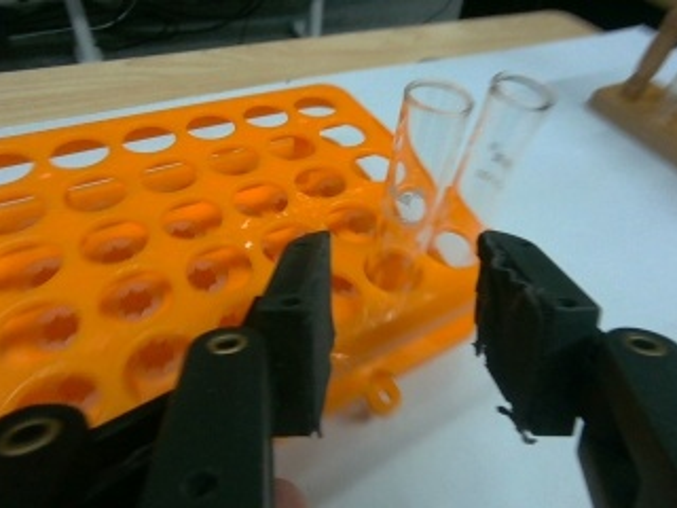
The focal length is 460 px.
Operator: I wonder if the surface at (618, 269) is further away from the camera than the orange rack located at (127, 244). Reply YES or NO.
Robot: YES
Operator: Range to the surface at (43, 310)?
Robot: Roughly 11.9 cm from the viewpoint.
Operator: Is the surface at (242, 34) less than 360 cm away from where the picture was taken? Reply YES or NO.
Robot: YES
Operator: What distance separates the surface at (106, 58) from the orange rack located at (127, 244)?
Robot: Best guess: 165.0 cm.
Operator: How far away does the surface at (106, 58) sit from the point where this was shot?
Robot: The surface at (106, 58) sits about 150.6 cm away.
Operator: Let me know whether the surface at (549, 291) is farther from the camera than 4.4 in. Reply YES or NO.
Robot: NO
